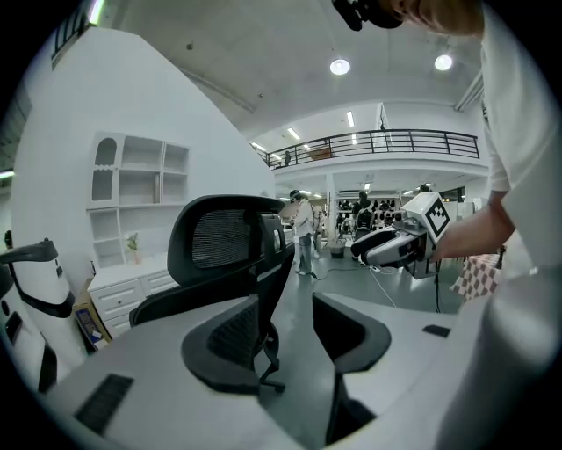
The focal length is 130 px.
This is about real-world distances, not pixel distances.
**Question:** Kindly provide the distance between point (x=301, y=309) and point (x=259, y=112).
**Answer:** Estimated: 7.40 m.

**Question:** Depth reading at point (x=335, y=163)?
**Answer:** Maybe 3.99 m.

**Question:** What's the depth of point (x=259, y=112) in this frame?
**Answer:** Point (x=259, y=112) sits about 5.04 m away.

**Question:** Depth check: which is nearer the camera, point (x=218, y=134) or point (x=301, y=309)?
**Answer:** Point (x=301, y=309), it seems.

